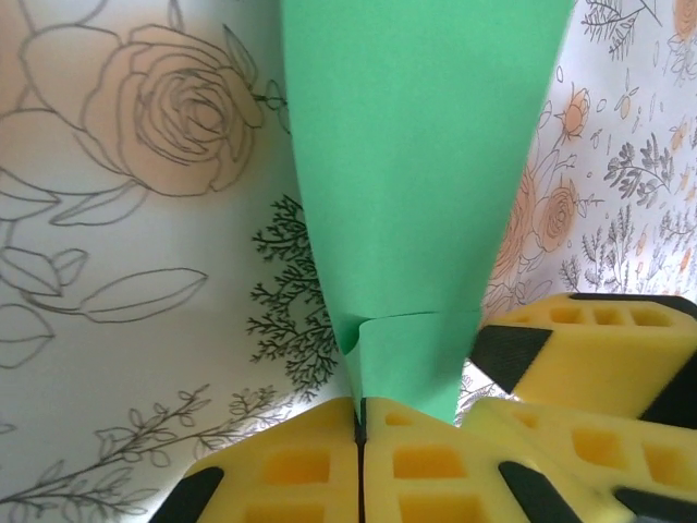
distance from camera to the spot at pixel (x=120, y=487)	79 mm
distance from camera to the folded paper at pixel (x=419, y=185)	105 mm
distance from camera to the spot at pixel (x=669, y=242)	290 mm
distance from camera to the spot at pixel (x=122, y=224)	68 mm
